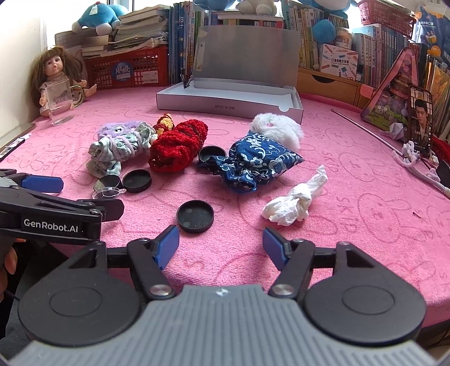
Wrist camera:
1. Which side of the white plush located at (247, 6), right or left, should a spoon go if it must sit between the white plush located at (247, 6) and the purple plush located at (117, 129) in the picture?
left
2. If this scene were split into depth-ordered layers for compositing, would the layer for the purple plush located at (117, 129) sit above the layer for the white plush located at (247, 6)?
yes
3. First claim: the white plush located at (247, 6) is closer to the camera than the purple plush located at (117, 129). Second claim: the purple plush located at (117, 129) is closer to the camera than the white plush located at (247, 6). Which should be accepted, the first claim or the second claim?
the second claim
